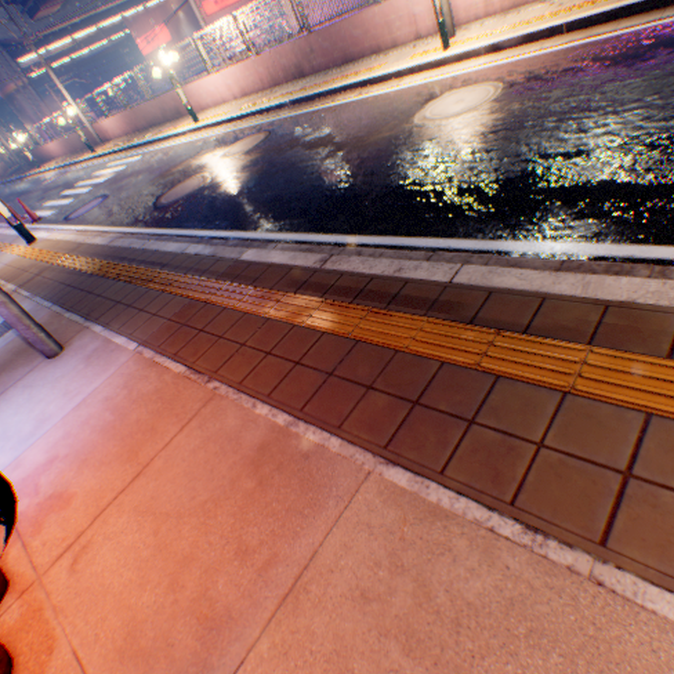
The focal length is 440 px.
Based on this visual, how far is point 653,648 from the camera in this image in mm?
1449

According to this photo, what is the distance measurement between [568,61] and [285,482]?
23.1 feet

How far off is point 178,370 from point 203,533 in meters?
1.68

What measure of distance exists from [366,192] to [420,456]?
413 cm

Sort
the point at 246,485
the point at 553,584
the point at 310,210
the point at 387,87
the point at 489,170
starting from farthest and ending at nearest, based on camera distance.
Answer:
the point at 387,87 → the point at 310,210 → the point at 489,170 → the point at 246,485 → the point at 553,584

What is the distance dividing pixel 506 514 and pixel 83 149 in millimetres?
32410

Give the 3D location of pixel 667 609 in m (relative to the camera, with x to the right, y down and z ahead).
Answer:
(1.10, 0.90, 1.50)

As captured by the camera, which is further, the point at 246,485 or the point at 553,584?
the point at 246,485

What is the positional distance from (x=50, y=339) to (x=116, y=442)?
7.71 feet

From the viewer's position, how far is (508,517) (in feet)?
6.24

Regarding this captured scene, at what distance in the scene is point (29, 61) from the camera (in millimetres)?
42260

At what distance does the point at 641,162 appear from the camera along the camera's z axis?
377cm

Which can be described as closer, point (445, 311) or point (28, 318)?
point (445, 311)

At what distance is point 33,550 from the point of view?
2878 millimetres

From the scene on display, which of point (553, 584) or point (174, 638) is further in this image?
point (174, 638)

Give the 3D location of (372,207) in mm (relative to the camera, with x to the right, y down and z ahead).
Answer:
(415, -1533, 5201)

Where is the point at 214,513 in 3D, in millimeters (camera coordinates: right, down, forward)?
(-696, 998, 2529)

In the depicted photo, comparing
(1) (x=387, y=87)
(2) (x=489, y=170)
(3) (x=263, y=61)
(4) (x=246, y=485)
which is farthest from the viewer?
(3) (x=263, y=61)

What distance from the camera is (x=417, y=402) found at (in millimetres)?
2541

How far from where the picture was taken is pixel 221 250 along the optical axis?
18.0 feet

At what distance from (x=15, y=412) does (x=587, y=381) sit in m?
5.02

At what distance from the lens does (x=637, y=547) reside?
65.2 inches

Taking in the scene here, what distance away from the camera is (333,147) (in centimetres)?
764
